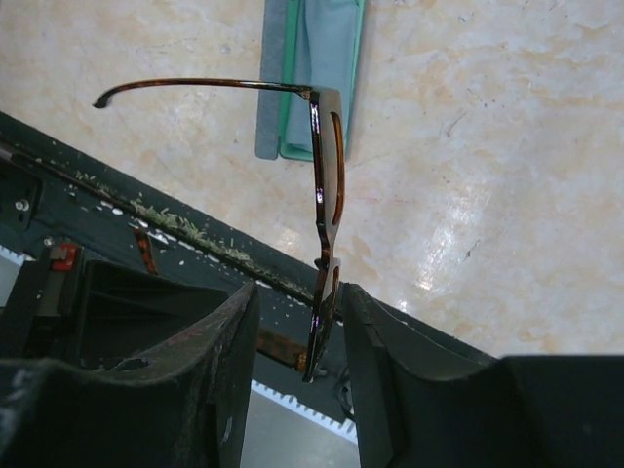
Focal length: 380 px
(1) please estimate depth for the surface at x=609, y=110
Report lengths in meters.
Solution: about 0.332 m
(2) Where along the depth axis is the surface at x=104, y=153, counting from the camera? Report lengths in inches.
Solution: about 16.7 in
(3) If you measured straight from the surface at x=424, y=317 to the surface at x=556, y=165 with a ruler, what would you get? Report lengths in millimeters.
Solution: about 192 mm
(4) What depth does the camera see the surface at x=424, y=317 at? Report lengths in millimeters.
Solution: about 401 mm
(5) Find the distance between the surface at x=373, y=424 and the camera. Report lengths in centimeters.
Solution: about 8.2 cm
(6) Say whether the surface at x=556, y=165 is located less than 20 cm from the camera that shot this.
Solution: no
